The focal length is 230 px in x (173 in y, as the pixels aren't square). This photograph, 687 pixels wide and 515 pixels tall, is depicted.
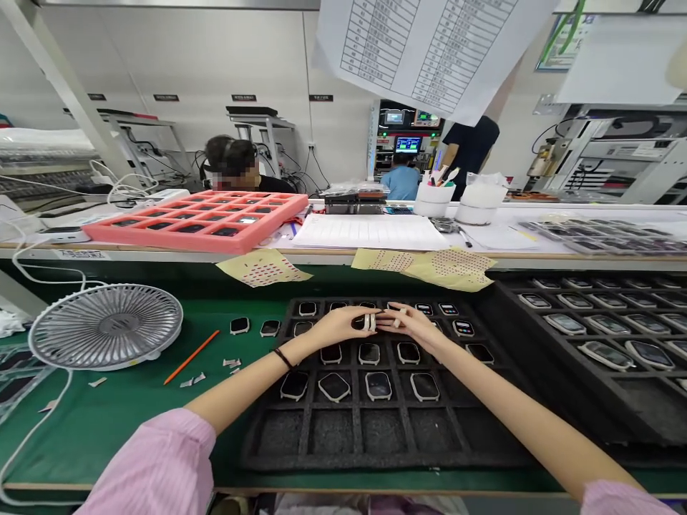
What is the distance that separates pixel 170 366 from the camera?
433 mm

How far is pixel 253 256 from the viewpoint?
44.0 cm

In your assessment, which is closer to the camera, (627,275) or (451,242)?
(451,242)

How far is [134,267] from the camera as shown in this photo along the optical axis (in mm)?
1128

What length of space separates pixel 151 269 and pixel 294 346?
113.4 cm

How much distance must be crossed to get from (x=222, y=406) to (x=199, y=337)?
276 mm

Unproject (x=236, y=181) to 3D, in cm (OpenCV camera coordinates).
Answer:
(-49.4, -46.9, 107.5)

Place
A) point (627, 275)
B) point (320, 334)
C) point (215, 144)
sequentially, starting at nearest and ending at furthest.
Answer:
point (320, 334) < point (627, 275) < point (215, 144)

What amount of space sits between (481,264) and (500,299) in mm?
121

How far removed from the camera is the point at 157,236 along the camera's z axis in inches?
16.21

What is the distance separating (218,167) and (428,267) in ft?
3.295

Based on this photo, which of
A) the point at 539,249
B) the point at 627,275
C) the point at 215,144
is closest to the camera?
the point at 539,249

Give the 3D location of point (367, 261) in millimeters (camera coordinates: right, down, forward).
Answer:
(46, 11, 433)

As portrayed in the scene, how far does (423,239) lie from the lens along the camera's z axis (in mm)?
450

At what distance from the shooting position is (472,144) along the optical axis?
173.3cm

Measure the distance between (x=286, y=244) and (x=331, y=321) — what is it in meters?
0.203

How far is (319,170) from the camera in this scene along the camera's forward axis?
123.42 inches

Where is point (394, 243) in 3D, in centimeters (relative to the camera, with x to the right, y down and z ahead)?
(9.8, -3.4, 42.8)

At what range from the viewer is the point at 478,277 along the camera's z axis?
458 mm

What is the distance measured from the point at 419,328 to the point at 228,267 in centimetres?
39.6

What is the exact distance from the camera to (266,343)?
0.483m

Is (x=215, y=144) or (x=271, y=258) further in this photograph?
(x=215, y=144)
